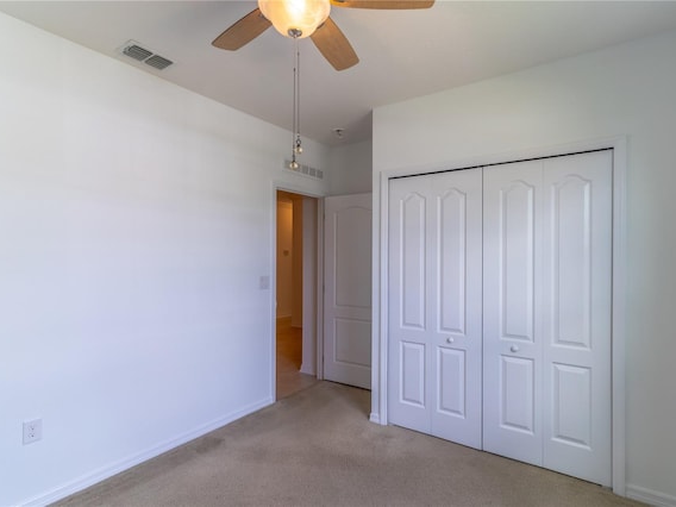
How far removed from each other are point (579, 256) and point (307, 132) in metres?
2.73

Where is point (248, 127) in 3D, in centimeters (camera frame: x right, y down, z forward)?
(-83, -116, 335)

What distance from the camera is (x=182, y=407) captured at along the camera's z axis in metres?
2.81

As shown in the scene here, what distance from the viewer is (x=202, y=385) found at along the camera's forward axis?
9.69ft

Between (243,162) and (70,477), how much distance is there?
2548 mm

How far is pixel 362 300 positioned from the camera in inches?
155

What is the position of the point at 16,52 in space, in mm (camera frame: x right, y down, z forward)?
(-1779, -1110, 2041)

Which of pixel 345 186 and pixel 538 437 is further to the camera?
pixel 345 186

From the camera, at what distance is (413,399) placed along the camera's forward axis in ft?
9.65

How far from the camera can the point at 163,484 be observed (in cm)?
227

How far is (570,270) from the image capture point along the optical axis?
2.28 m

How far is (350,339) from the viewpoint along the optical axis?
4029 mm

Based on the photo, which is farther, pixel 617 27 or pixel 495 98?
pixel 495 98

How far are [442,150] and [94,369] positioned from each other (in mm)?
2869

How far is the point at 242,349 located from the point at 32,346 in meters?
1.51

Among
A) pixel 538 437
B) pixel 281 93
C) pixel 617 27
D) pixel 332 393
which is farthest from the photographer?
pixel 332 393

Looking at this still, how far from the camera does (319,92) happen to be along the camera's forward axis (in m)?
2.84

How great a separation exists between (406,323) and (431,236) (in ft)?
2.47

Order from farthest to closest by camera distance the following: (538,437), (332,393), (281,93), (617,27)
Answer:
(332,393)
(281,93)
(538,437)
(617,27)

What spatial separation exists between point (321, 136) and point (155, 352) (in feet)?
8.60

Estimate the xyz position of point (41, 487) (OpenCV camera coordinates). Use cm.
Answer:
(-169, 133, 209)

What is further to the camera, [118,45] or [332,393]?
[332,393]

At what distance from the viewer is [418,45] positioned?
7.20 ft
